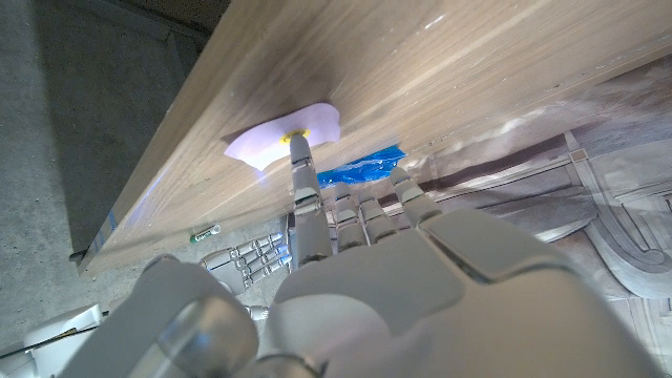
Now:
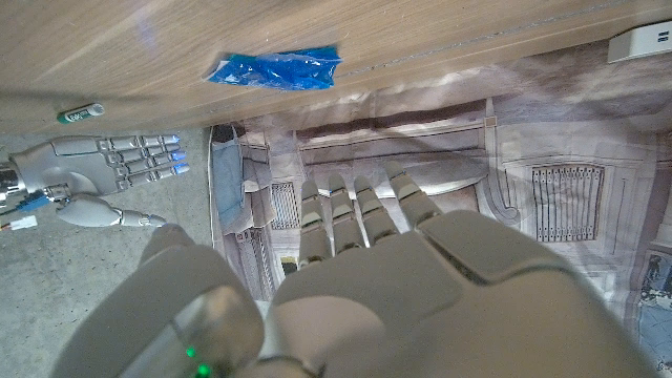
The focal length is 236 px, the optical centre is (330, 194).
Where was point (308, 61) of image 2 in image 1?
[375, 163]
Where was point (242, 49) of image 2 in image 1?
[323, 169]
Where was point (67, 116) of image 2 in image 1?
[196, 237]
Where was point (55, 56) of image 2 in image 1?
[206, 210]
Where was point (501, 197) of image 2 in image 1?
[630, 239]
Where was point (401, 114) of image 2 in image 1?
[466, 170]
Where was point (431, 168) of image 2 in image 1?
[519, 218]
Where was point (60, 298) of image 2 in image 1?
out of view
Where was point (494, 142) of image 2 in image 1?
[592, 176]
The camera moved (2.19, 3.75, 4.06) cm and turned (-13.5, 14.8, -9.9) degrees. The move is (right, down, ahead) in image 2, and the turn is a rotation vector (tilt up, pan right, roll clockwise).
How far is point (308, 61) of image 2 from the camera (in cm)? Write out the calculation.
Same point in image 1: (375, 163)
Lens distortion: small, but non-square pixels can throw off triangulation
Depth ≈ 31.7 cm
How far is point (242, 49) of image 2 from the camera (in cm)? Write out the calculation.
Same point in image 1: (323, 169)
Lens distortion: small, but non-square pixels can throw off triangulation
Depth ≈ 29.0 cm
